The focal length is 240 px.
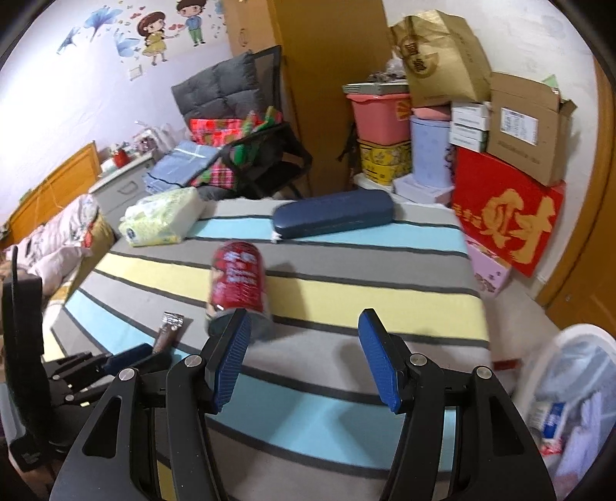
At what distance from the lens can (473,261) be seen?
0.681 metres

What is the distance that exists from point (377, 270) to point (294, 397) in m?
0.136

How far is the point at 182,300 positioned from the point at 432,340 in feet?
0.801

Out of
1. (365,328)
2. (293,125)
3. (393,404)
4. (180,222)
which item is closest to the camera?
(393,404)

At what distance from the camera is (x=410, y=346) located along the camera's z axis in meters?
0.155

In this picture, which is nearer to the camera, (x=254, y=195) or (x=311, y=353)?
(x=311, y=353)

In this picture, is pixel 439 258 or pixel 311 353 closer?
pixel 311 353

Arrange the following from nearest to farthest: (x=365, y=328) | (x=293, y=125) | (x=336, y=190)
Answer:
(x=365, y=328) → (x=293, y=125) → (x=336, y=190)

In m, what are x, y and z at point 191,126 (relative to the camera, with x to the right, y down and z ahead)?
(-0.440, -0.514, 0.761)

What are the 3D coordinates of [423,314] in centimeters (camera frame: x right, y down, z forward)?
(9.9, 4.7, 17.2)

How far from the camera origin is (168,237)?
1.054 feet

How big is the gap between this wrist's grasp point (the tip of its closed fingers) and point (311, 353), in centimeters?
5.4

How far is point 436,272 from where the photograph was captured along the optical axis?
20.1cm

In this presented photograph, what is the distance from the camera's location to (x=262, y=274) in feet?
0.672

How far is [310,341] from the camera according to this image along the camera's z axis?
177 mm

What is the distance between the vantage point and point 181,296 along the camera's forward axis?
0.783 feet

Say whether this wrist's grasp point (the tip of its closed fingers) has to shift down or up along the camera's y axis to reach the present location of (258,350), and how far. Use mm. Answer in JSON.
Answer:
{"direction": "down", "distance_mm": 38}

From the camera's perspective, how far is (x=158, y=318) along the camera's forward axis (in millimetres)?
218

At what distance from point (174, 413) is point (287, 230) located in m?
0.237

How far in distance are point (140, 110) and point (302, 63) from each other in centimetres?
107.4

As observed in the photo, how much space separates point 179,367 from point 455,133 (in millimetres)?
827

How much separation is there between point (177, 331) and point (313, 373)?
13.7 cm

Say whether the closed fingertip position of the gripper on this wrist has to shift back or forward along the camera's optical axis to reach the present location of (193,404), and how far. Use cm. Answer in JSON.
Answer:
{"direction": "back", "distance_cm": 7.6}

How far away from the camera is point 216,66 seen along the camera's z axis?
55.3cm

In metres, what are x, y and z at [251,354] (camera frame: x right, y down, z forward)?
(-0.041, 0.078, 0.175)

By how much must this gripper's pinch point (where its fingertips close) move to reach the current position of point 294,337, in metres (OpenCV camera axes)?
(-0.007, 0.028, 0.052)

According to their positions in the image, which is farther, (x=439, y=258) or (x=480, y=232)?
(x=480, y=232)
